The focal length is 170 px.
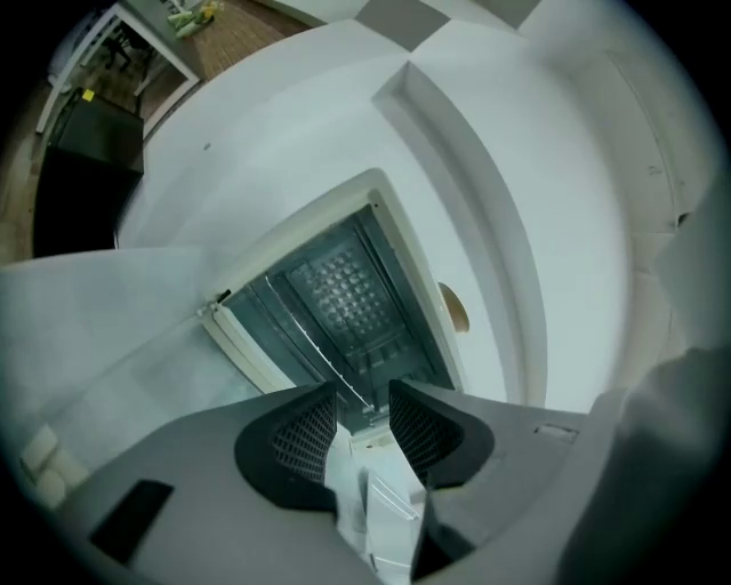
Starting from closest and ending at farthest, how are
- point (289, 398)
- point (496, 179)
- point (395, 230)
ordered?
1. point (289, 398)
2. point (395, 230)
3. point (496, 179)

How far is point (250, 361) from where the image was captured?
0.608 ft

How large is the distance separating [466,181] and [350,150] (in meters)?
0.434

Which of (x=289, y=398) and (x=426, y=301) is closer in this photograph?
(x=289, y=398)

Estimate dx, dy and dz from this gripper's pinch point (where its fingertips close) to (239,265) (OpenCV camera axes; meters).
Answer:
(-0.149, -0.085, 0.056)

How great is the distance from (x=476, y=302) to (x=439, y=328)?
52.5cm

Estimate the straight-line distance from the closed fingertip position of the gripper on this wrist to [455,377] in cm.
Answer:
20.5

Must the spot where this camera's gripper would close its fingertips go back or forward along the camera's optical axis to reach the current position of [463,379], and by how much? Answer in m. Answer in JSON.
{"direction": "forward", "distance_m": 0.129}

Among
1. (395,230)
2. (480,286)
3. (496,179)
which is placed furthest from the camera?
(480,286)

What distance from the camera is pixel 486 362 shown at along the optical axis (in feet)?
2.152

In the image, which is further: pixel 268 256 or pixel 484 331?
pixel 484 331

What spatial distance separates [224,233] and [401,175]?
66.9 cm

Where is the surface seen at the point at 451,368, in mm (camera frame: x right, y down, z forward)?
(130, 113, 234)

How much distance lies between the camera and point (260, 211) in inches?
20.11

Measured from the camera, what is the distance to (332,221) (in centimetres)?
16.7

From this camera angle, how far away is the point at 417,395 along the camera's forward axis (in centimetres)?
7.4

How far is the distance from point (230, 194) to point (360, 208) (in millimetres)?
655

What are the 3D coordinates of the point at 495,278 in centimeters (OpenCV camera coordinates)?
(51.2, -6.4, 59.1)

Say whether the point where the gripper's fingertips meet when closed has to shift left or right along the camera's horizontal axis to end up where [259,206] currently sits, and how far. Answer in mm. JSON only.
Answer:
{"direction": "left", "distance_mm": 377}

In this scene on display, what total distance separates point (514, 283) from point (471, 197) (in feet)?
1.261

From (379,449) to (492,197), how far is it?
0.788 m

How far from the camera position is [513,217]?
43.6 centimetres

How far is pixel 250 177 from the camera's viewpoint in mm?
485

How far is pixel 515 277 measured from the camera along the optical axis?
55.2 cm

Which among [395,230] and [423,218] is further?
[423,218]

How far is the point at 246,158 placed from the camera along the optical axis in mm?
462

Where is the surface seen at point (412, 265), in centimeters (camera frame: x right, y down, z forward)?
(4.9, -3.0, 17.6)
